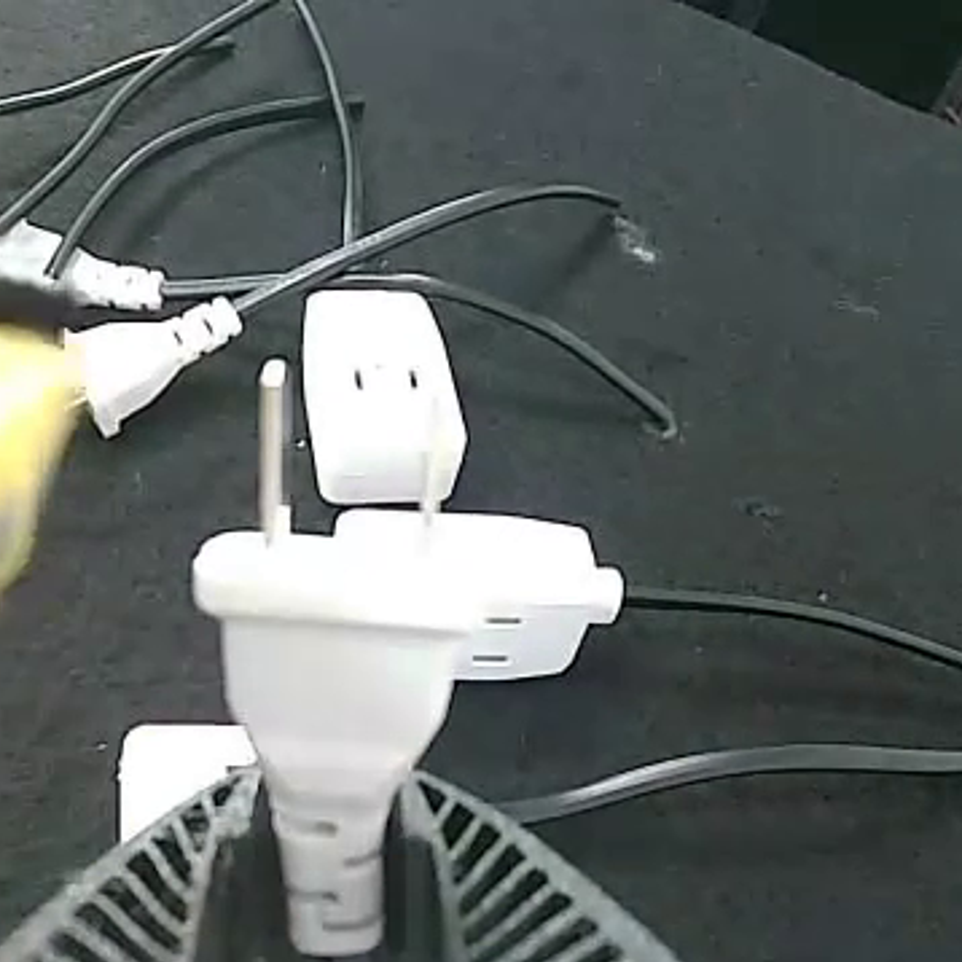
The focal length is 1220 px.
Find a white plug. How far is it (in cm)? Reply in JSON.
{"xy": [342, 632], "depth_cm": 10.7}
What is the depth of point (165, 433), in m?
0.26
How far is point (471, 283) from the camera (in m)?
0.30
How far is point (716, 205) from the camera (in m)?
0.34
